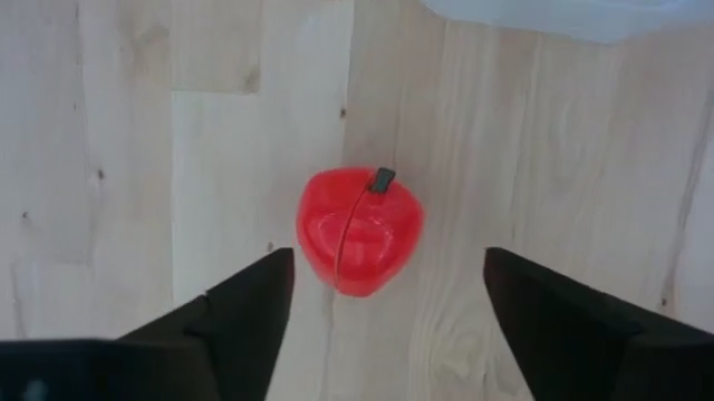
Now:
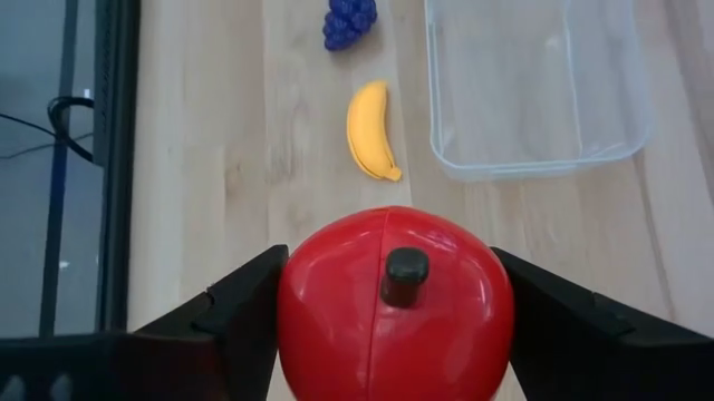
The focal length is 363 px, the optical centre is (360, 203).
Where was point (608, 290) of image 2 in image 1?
[609, 223]
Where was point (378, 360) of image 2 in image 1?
moved
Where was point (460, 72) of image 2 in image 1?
out of view
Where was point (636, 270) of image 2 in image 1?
[655, 201]
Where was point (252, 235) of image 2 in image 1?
[49, 45]
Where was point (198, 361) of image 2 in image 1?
on the gripper
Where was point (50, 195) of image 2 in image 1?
out of view
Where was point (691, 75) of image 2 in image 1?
out of view
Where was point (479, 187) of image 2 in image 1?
[471, 29]
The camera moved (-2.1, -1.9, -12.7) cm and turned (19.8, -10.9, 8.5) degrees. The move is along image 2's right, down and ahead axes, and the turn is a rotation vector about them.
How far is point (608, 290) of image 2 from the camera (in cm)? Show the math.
In image 1: (609, 223)
Lens distortion: small
Corrected for the turn = (609, 223) rotated by (-19.8, 10.9, -8.5) degrees = (763, 318)
Disparity in x = 763 − 608 = 155 px
Pixels from centre = 763 − 360 = 403 px
Depth = (focal length × move right − pixels from centre × move ahead) ÷ disparity = (363 × (-2.1) − 403 × (-12.7)) ÷ 155 = (-762.3 − (-5118.1)) ÷ 155 = 4355.8 ÷ 155 = 28.1 cm
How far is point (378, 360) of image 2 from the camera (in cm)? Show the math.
In image 1: it moved, so can't triangulate
Depth by eye ≈ 6.7 cm
